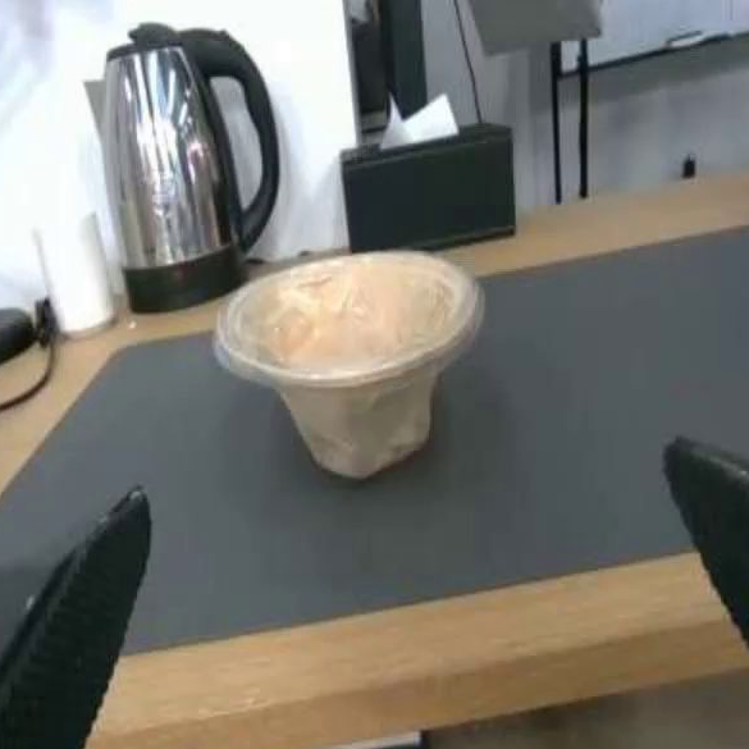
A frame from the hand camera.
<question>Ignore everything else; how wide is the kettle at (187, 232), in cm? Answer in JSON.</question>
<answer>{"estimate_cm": 20.1}</answer>
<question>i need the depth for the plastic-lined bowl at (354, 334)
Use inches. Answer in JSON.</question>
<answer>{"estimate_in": 17.1}</answer>
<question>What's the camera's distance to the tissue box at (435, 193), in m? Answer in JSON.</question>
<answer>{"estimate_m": 0.727}</answer>
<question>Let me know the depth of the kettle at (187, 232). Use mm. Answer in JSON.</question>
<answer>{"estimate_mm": 711}</answer>
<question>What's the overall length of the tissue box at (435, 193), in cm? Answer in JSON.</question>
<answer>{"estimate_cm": 19.8}</answer>
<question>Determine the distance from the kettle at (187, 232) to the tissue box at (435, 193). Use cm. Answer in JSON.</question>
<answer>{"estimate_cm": 28.9}</answer>
